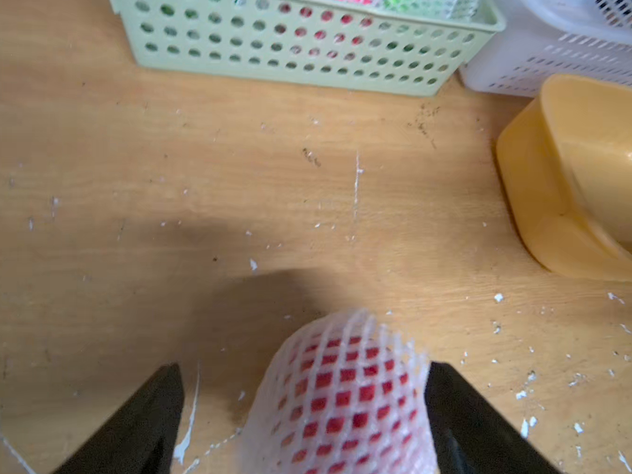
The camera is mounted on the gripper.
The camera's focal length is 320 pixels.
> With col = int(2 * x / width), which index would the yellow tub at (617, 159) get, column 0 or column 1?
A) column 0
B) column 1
B
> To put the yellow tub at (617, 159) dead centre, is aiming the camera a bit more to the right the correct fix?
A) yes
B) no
A
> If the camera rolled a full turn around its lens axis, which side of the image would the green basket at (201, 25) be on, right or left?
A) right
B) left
B
